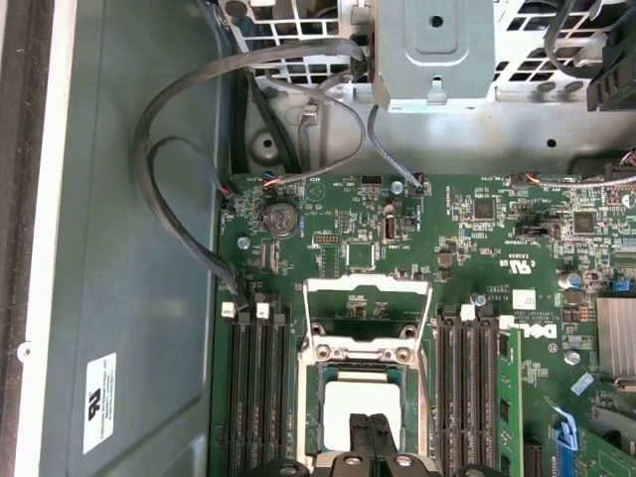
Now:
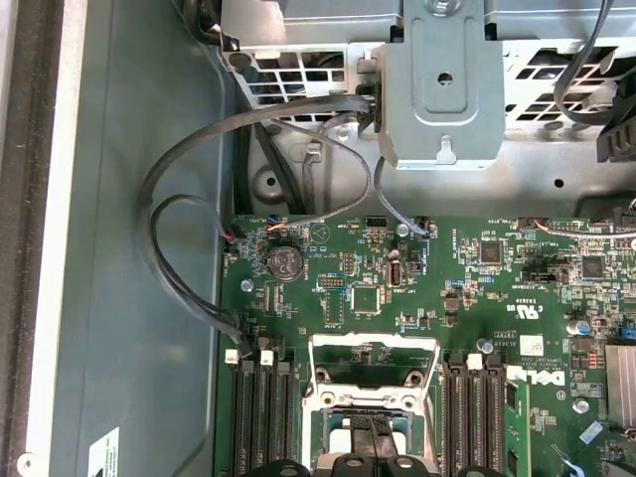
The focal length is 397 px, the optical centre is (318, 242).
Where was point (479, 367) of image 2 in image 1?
[472, 317]
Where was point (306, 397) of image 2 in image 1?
[302, 350]
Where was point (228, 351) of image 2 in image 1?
[224, 304]
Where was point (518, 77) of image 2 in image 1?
[509, 28]
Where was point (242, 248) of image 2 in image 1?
[239, 207]
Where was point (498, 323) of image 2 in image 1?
[491, 278]
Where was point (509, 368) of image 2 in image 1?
[501, 318]
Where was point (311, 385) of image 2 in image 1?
[307, 339]
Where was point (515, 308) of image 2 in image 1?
[508, 263]
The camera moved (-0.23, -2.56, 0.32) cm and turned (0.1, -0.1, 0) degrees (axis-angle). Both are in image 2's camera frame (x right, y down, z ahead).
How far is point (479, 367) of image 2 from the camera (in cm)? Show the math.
Same point in image 1: (472, 317)
Lens distortion: small
Without the rotation = (472, 317) rotated by (-0.1, 0.1, 0) degrees = (473, 318)
Disparity in y = 318 - 367 = -49 px
Pixels from centre = 318 - 242 = 76 px
Depth = (focal length · move down - pixels from centre · move ahead) / disparity = (397 · (-2.56) - 76 · 0.32) / (-49) = (-1016.32 - 24.32) / (-49) = -1040.64 / (-49) = 21.2 cm
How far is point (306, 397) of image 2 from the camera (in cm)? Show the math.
Same point in image 1: (302, 350)
Lens distortion: small
Without the rotation = (302, 350) rotated by (-0.1, 0.1, 0) degrees = (303, 351)
Disparity in y = 351 - 397 = -46 px
Pixels from centre = 351 - 242 = 109 px
Depth = (focal length · move down - pixels from centre · move ahead) / disparity = (397 · (-2.56) - 109 · 0.32) / (-46) = (-1016.32 - 34.88) / (-46) = -1051.2 / (-46) = 22.9 cm
